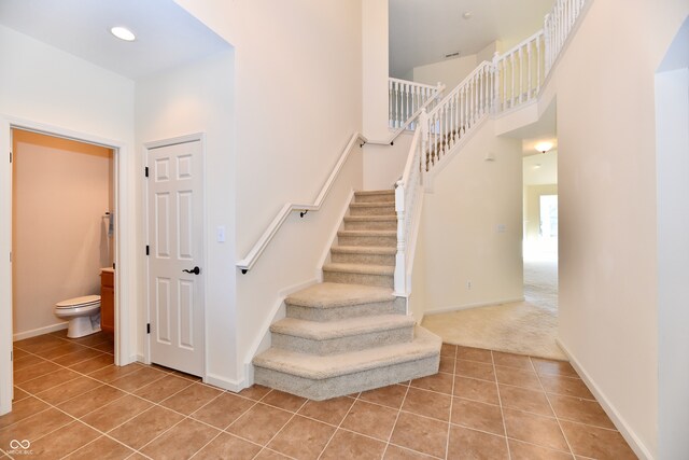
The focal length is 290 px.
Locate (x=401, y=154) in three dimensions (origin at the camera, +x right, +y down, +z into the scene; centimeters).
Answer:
(103, -137, 522)

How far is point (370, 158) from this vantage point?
194 inches

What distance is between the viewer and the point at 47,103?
7.42 ft

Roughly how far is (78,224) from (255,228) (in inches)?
122

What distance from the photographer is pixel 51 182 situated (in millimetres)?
3605

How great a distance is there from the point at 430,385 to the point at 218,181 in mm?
2427

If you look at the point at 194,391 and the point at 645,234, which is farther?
the point at 194,391

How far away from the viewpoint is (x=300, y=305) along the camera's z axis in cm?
270

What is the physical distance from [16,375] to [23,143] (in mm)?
2623

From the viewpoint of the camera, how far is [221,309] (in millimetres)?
2334

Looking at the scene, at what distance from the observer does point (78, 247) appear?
3848 millimetres

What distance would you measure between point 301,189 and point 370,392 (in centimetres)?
207

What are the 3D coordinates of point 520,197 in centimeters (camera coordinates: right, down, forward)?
(298, -55, 486)

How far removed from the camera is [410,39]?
625cm

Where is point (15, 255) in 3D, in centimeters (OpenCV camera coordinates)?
(-380, 30, 331)

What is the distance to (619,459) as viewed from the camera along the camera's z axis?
63.4 inches

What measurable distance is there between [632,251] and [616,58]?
4.14 feet

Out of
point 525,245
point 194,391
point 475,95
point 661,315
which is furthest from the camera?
point 525,245

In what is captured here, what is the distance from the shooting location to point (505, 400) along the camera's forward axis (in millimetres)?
2166

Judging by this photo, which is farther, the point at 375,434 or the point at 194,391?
the point at 194,391

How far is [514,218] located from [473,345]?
2.60m

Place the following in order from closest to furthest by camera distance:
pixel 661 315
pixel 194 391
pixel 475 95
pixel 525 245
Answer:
1. pixel 661 315
2. pixel 194 391
3. pixel 475 95
4. pixel 525 245

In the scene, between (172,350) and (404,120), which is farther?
(404,120)
